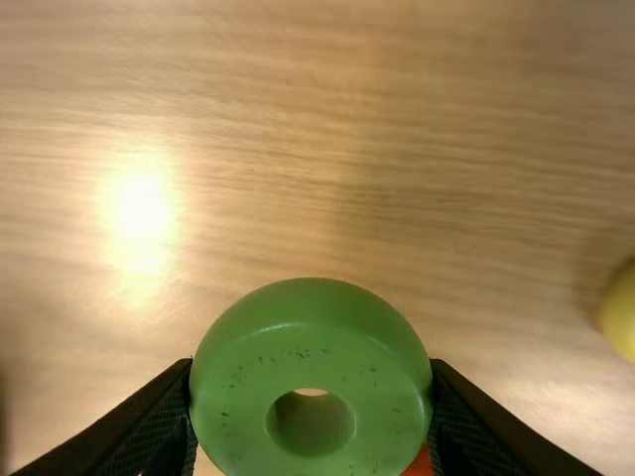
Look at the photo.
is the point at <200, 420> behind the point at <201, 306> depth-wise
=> No.
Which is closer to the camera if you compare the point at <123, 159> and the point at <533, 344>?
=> point at <123, 159>
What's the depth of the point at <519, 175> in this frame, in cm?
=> 14.9
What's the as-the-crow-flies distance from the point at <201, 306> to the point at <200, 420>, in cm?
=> 9.7
